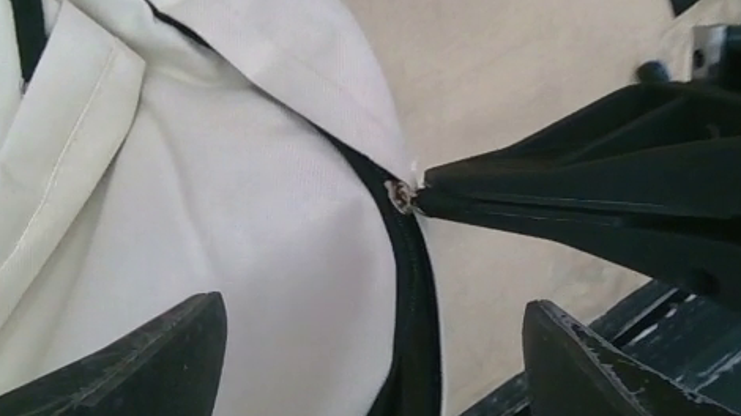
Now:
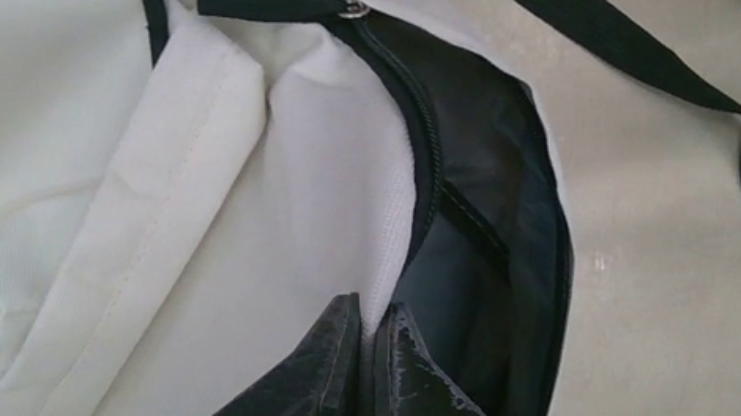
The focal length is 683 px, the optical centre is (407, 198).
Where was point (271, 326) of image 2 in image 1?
[88, 252]
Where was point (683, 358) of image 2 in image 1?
hidden
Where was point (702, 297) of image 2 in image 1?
[552, 87]
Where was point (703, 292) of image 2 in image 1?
[552, 82]
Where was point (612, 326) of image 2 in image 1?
[474, 144]
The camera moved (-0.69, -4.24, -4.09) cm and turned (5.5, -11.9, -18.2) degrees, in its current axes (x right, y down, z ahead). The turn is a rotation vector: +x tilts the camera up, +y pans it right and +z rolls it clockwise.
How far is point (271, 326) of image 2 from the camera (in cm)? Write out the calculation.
Match in image 1: (88, 252)
Lens distortion: small
Corrected for the turn = (88, 252) rotated by (-5.5, 11.9, 18.2) degrees = (234, 237)
Parallax in y = 237 - 326 = -89 px
Pixels from centre = 237 - 198 = 39 px
Depth = (focal length × move down - pixels from centre × move ahead) / parallax = (683 × (-4.24) - 39 × (-4.09)) / (-89) = (-2895.92 - (-159.51)) / (-89) = -2736.41 / (-89) = 30.7 cm
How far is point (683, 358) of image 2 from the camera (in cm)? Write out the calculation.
Match in image 1: hidden, so can't triangulate
Estimated depth ≈ 38.5 cm
